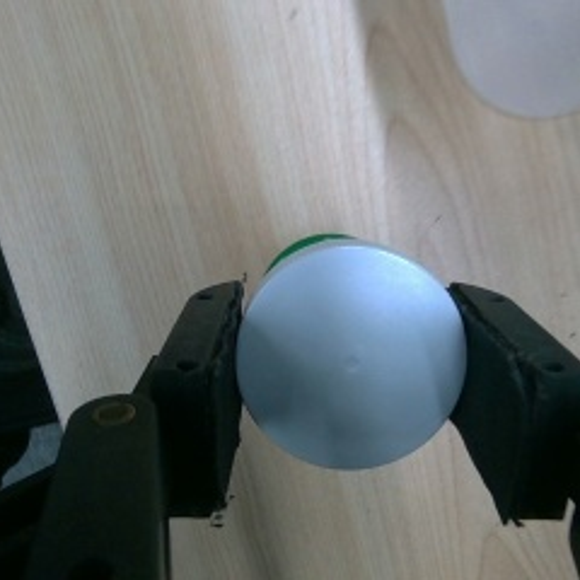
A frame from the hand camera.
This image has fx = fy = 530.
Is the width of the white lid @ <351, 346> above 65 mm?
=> No.
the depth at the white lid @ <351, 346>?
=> 8.7 cm.
